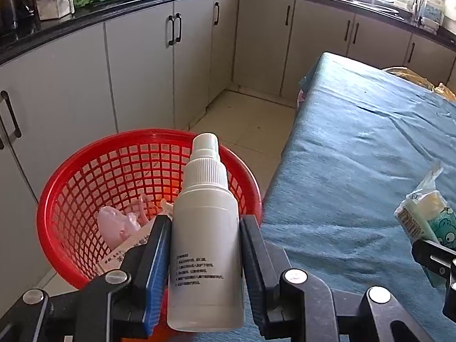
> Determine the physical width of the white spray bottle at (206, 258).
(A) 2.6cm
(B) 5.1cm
A
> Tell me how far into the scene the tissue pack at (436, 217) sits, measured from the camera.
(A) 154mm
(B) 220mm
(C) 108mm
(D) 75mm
A
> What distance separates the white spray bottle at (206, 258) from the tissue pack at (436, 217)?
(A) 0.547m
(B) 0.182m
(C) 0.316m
B
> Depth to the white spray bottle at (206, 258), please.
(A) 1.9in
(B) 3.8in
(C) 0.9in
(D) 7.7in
B
